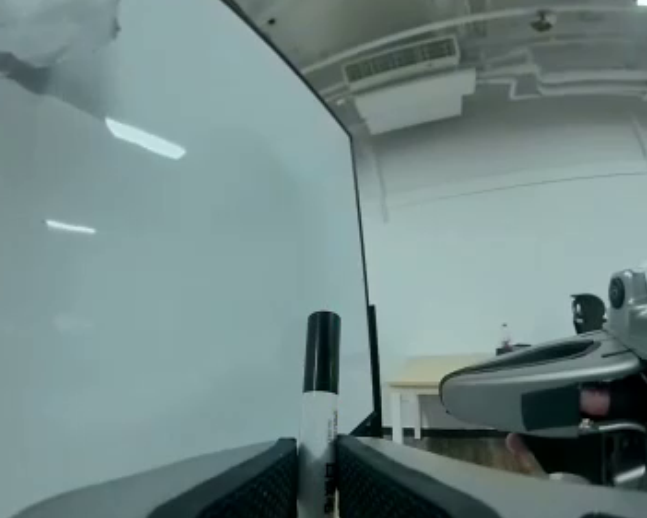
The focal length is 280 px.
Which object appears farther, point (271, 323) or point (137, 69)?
point (271, 323)

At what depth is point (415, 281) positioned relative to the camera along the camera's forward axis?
2468 millimetres

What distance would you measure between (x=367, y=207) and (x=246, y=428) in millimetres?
2676

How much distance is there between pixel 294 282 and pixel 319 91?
8.173 feet

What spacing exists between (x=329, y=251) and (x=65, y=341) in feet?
1.753

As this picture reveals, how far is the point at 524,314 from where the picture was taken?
6.438ft

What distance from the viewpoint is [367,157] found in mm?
2916

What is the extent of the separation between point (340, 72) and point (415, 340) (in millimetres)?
2378

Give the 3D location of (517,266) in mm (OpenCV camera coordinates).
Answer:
(1591, 21, 2069)

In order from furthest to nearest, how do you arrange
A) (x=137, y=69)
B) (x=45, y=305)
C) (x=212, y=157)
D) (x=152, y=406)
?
1. (x=212, y=157)
2. (x=137, y=69)
3. (x=152, y=406)
4. (x=45, y=305)

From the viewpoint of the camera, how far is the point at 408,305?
2.451 metres

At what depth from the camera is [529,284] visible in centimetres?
199.0

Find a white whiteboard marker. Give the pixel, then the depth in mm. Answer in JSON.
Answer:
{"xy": [312, 463], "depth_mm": 96}

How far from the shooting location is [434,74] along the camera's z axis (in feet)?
6.561

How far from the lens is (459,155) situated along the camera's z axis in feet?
8.079

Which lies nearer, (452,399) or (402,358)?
(452,399)

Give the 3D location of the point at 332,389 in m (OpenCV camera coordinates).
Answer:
(0.004, 0.055, 0.110)

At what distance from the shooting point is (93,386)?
183 millimetres
